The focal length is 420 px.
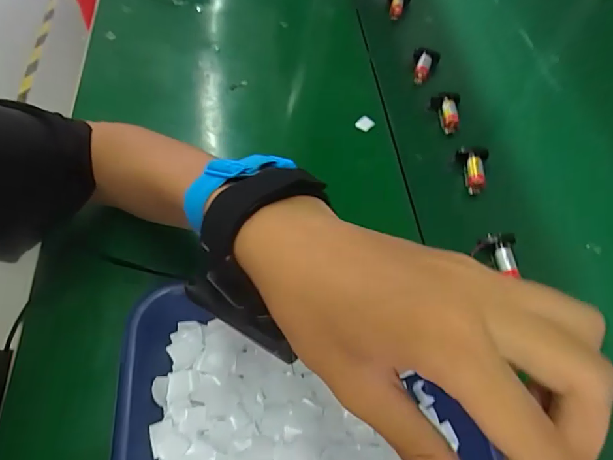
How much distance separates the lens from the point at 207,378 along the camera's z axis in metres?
0.307

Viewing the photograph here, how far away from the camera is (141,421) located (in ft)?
0.909

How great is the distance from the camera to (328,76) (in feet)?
1.801

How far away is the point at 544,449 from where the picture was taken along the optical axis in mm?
121

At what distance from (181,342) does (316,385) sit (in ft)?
0.354

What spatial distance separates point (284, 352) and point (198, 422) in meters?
0.128

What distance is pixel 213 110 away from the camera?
18.27 inches

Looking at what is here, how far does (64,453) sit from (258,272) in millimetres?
307

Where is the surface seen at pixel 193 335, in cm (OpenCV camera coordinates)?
(-8.7, 8.1, 32.1)

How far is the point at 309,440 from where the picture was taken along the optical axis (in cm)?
28.9

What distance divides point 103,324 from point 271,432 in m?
0.172

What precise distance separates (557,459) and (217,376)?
0.238 meters

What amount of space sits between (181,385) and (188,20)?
44.2 cm

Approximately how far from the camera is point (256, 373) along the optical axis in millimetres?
319

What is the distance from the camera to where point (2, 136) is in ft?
0.820

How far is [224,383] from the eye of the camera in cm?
30.7

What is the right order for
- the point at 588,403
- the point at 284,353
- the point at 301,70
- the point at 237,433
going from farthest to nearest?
the point at 301,70
the point at 237,433
the point at 284,353
the point at 588,403

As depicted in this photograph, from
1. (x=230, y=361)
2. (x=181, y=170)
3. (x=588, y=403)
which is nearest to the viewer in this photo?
(x=588, y=403)

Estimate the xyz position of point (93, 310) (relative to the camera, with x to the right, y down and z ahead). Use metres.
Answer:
(-0.177, 0.067, 0.348)

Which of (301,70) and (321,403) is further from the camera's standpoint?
(301,70)

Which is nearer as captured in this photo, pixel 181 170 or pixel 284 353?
pixel 284 353

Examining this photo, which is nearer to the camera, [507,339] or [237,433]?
[507,339]

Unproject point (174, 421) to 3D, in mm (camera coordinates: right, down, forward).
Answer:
(-90, 131, 285)
